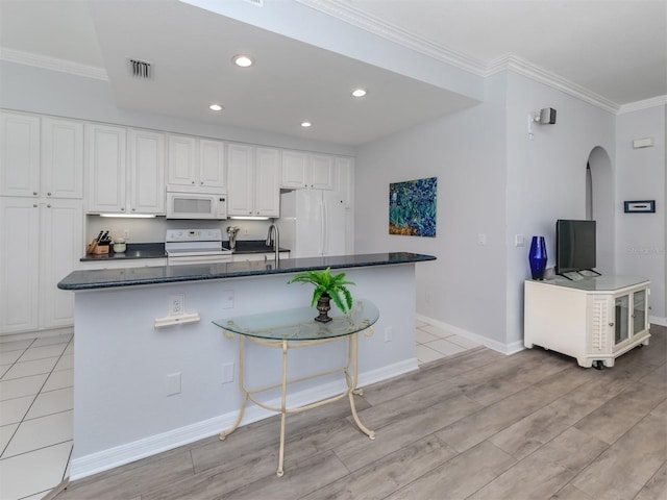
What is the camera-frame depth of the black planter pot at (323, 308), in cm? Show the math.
Edge pixels: (326, 294), (322, 323)
True size across the line of sight ≈ 17.7 cm
Size in the image = √((326 - 322)² + (323 - 294)²) = 29 px
Focal length ≈ 320 px
Depth = focal length · true size / size in the image = 320 · 17.7 / 29 = 195.3 cm
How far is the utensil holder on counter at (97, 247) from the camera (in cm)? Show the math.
Edge pixels: (86, 247), (109, 248)
True size across the line of sight ≈ 27.5 cm
Size in the image = √((109 - 86)² + (248 - 247)²) = 23 px
Depth = focal length · true size / size in the image = 320 · 27.5 / 23 = 382.6 cm
